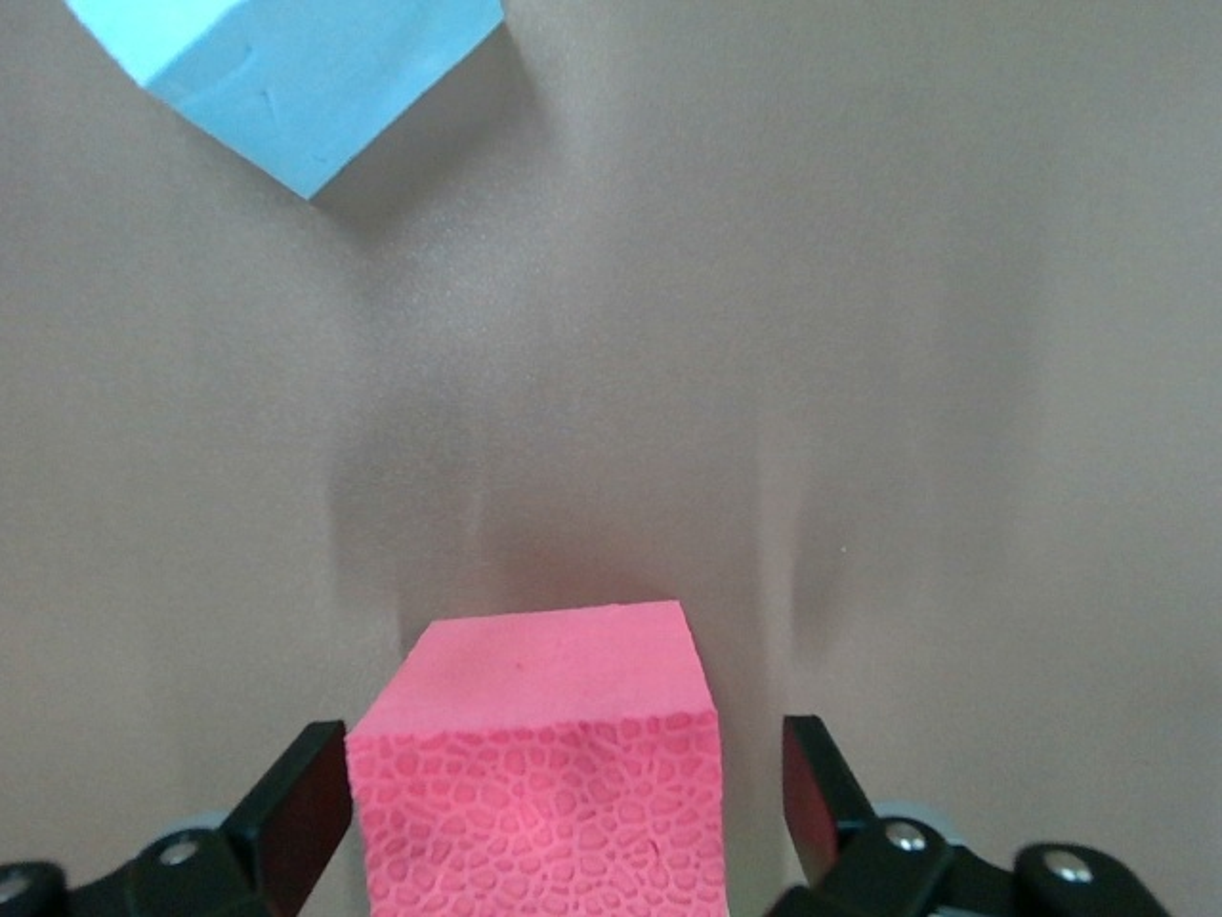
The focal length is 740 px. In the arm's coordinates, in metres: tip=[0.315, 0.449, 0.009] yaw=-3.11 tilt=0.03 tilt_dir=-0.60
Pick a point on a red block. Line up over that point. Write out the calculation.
Red block: at (545, 774)
Where the gripper would land: (566, 730)
Error right in the picture ≈ 0.002 m
Error up in the picture ≈ 0.016 m, after correcting for the viewing angle (in raw pixels, the point is below the landing spot)
Picture right, in the arm's axes = (cos(yaw), sin(yaw)) = (cos(-3.11), sin(-3.11)) = (-1.000, -0.032)
Picture up, in the arm's axes = (-sin(yaw), cos(yaw)) = (0.032, -1.000)
Move = error right · picture right + error up · picture up = 0.002 · (-1.000, -0.032) + 0.016 · (0.032, -1.000) = (-0.001, -0.016) m
Goal = tip + move = (0.315, 0.449) + (-0.001, -0.016) = (0.314, 0.433) m
Length of the move = √((-0.001)² + (-0.016)²) = 0.016 m
Lined up already (within 0.02 m)? 0.016 < 0.02, so yes
